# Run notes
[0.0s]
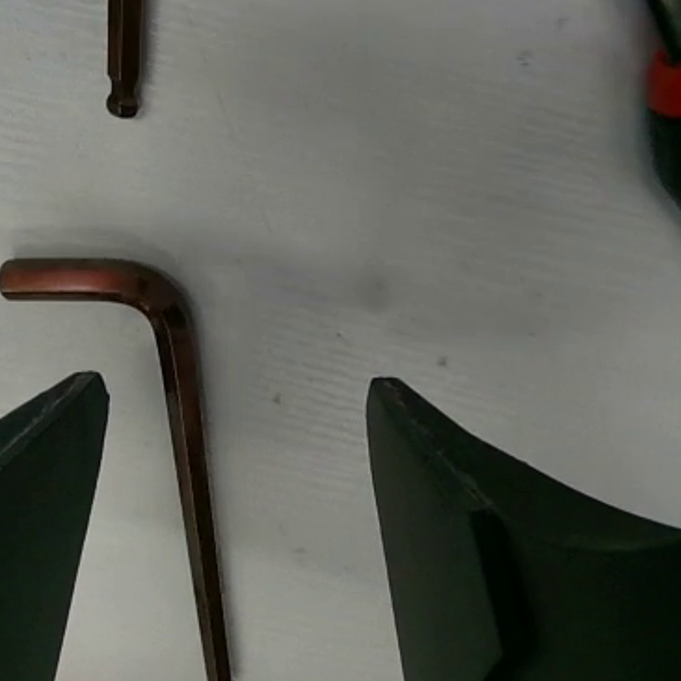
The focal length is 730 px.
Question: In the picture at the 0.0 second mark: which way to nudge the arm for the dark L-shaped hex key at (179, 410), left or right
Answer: Left.

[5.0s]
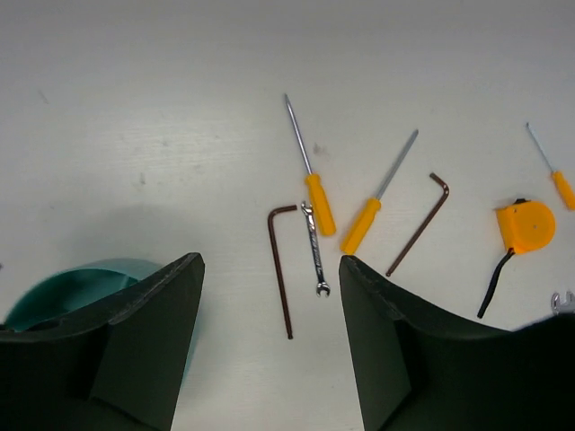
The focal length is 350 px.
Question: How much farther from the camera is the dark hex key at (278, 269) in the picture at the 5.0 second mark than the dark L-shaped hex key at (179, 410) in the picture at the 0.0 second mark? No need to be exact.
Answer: 0.21 metres.

